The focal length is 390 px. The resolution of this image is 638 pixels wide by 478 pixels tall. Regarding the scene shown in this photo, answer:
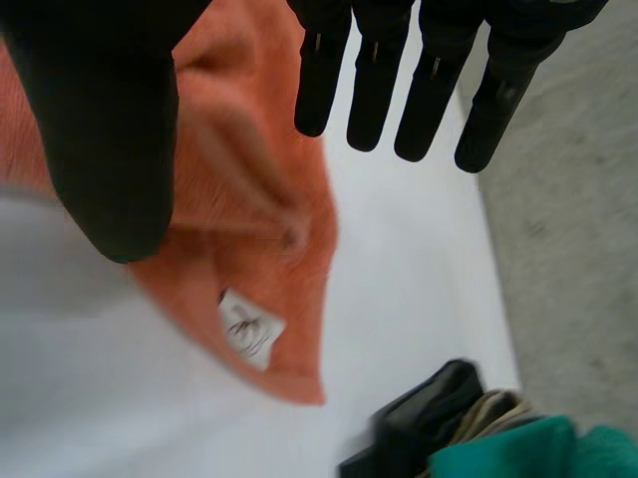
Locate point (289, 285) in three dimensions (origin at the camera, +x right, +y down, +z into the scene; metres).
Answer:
(-0.018, 0.035, 0.278)

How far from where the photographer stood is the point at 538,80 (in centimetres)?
59.0

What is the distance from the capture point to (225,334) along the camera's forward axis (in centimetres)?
23.6

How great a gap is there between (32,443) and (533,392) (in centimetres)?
63.4

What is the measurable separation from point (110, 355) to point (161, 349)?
26mm

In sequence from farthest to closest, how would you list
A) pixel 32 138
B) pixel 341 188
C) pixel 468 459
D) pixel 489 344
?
pixel 489 344, pixel 341 188, pixel 468 459, pixel 32 138

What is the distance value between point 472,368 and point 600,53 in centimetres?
47.7

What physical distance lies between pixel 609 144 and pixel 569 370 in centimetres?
32.1

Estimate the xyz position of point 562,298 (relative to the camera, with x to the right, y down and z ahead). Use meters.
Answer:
(0.358, 0.091, 0.563)

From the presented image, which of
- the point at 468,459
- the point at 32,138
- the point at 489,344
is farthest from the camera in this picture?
the point at 489,344

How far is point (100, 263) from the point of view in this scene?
0.19 m

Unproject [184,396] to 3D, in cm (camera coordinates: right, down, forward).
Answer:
(-7.1, 8.7, 21.1)

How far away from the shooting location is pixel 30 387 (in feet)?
0.54

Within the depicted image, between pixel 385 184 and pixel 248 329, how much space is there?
230 mm

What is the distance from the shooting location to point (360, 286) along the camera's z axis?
1.128 ft

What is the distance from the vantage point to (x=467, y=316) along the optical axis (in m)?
0.50

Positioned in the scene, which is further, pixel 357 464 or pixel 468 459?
pixel 357 464

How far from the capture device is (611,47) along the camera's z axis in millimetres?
531

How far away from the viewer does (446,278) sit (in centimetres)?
47.6

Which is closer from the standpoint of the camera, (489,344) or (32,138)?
(32,138)

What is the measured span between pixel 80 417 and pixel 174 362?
0.05 m

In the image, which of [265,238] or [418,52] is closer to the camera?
[265,238]

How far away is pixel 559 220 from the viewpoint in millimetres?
568
